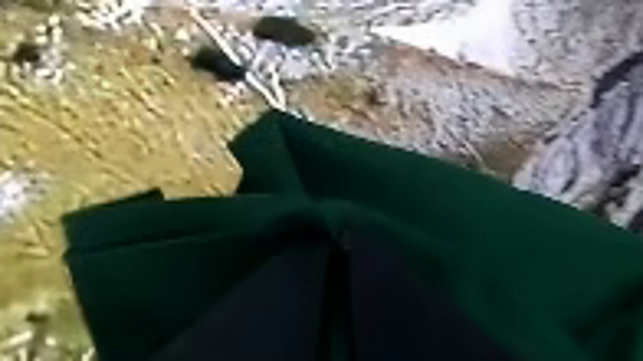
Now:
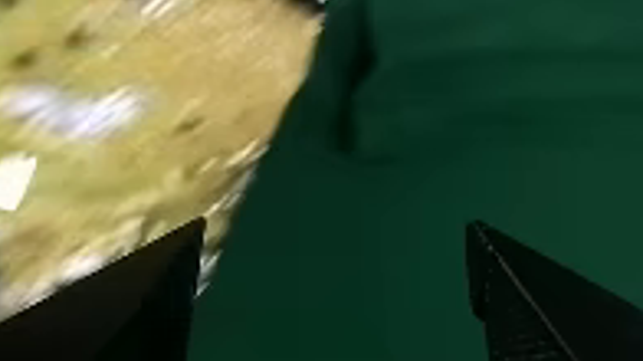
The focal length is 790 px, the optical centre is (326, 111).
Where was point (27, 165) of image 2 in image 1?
out of view
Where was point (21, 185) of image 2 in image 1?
out of view
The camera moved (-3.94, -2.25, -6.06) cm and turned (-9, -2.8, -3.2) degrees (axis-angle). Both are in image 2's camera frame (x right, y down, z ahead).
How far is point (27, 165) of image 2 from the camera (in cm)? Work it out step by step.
In image 1: out of view, so can't triangulate
Depth by eye ≈ 28.9 cm
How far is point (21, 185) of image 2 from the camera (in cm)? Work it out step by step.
In image 1: out of view, so can't triangulate
Depth by eye ≈ 28.9 cm
